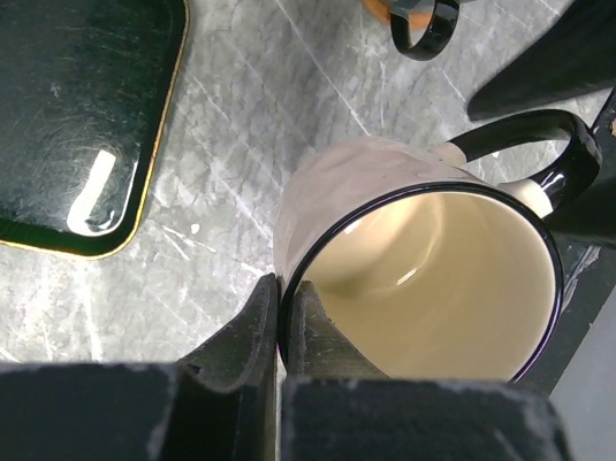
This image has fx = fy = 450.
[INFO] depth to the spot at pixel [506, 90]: 0.125 m
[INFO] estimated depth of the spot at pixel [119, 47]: 0.276 m
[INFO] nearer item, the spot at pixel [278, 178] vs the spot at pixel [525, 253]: The spot at pixel [525, 253]
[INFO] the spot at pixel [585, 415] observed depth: 0.463 m
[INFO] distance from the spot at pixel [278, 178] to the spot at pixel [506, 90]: 0.213 m
